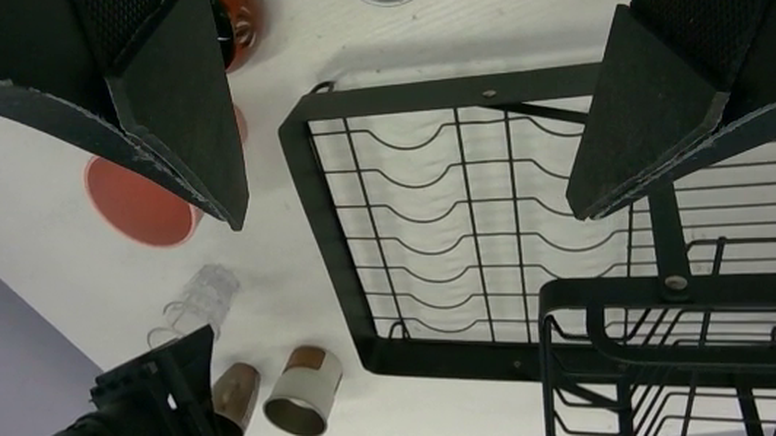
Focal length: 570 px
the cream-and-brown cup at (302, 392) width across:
66 mm.
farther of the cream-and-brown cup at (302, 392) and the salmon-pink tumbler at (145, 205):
The cream-and-brown cup.
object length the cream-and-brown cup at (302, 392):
108 mm.
